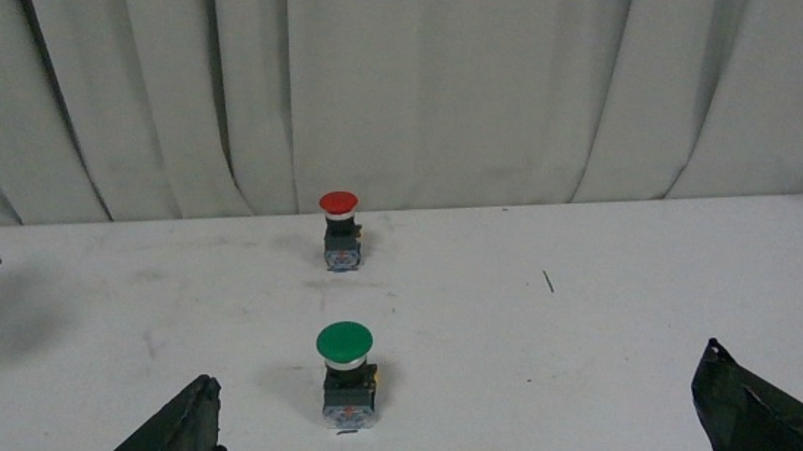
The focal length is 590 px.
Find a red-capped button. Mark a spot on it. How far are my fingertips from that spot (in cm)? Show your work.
Where the fingertips would meet: pixel (434, 377), depth ~ 10.0 cm
Red-capped button: pixel (336, 202), depth ~ 57.3 cm
Forward = object depth - fingertip depth = 57.3 - 10.0 = 47.3 cm
Right of the fingertips ~ -5.8 cm
Down from the fingertips ~ -6.5 cm
Distance = sqrt(forward**2 + right**2 + down**2) = sqrt(47.3**2 + (-5.8)**2 + (-6.5)**2) = 48.1 cm
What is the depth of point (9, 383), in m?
0.474
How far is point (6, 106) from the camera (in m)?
0.605
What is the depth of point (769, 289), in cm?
56.1
